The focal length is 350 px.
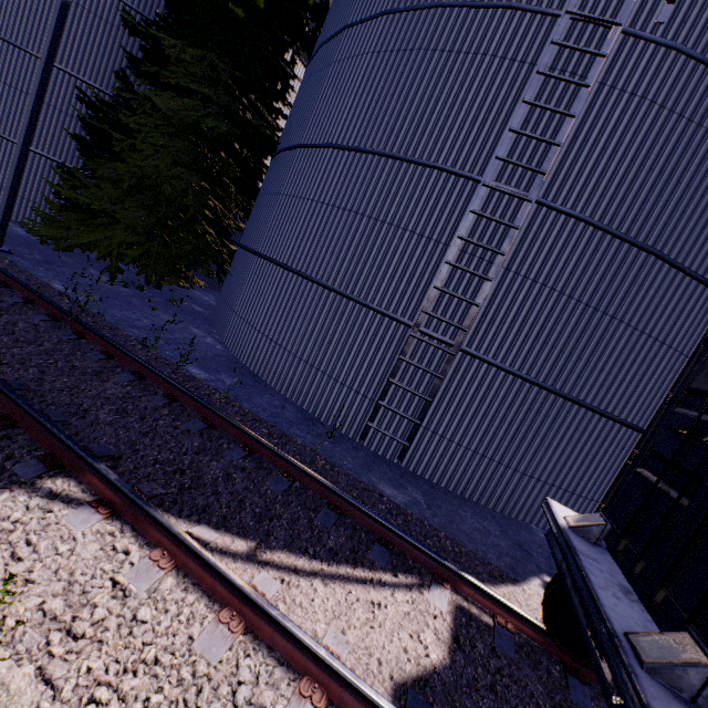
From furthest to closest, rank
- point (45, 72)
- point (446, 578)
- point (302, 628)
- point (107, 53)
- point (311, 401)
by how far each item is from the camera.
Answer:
point (107, 53), point (45, 72), point (311, 401), point (446, 578), point (302, 628)

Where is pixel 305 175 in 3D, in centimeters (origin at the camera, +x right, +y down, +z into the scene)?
(-124, -461, 912)

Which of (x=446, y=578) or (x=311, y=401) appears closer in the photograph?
(x=446, y=578)

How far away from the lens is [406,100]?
7.54m

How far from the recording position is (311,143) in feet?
30.3

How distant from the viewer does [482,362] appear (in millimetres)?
7105

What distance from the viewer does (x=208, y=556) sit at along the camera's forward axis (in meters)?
2.97

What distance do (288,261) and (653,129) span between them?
7673 mm

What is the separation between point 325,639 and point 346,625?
0.32 metres

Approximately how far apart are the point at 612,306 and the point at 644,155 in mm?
2724

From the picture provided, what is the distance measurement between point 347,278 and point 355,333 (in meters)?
1.27

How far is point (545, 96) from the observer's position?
654 cm

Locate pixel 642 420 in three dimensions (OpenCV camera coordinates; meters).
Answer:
(6.07, 1.41, 7.45)

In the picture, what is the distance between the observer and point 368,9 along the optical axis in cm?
862

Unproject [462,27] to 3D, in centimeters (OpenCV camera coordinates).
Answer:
(218, -655, 709)

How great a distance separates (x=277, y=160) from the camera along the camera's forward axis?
35.4ft

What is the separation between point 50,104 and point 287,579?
1839 cm

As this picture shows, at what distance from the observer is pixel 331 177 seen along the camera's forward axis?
848 cm

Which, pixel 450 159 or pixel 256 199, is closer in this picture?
pixel 450 159

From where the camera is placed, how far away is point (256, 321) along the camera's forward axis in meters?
9.43

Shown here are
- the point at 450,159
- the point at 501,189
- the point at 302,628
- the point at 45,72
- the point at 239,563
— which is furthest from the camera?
the point at 45,72

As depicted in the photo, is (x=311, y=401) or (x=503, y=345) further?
(x=311, y=401)

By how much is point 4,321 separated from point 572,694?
9038 millimetres
